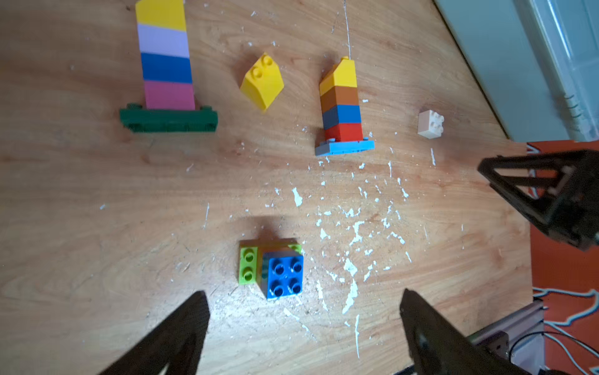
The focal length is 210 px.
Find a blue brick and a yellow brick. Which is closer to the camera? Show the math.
Blue brick: pixel (342, 113), depth ≈ 22.9 cm
Yellow brick: pixel (263, 85), depth ≈ 19.5 cm
Compare the depths: 19.5 < 22.9
Closer to the camera: yellow brick
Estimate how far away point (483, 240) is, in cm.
40.8
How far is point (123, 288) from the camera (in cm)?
16.6
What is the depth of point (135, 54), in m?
0.175
